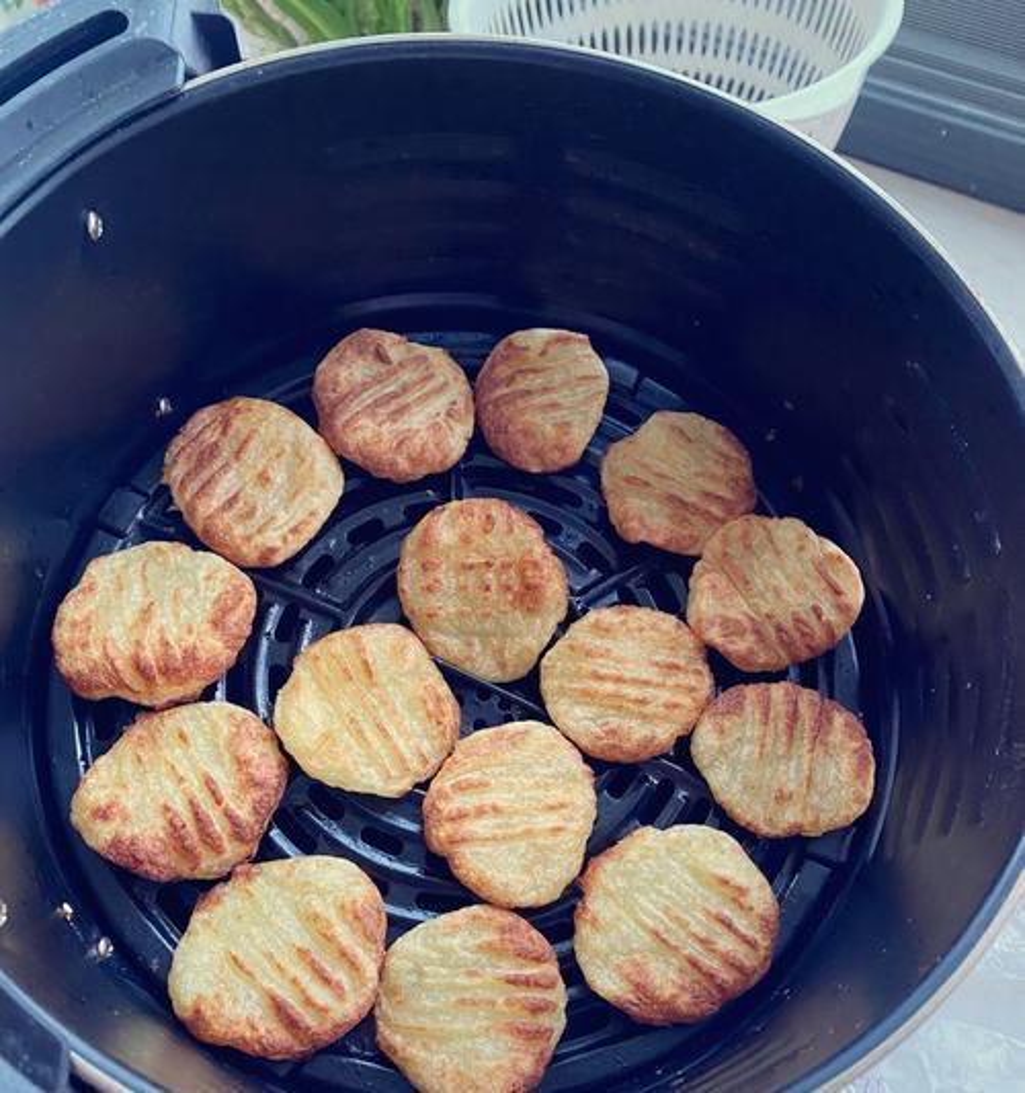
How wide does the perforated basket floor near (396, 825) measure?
Looks like 0.204 m.
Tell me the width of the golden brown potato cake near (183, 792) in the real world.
Roughly 0.050 m.
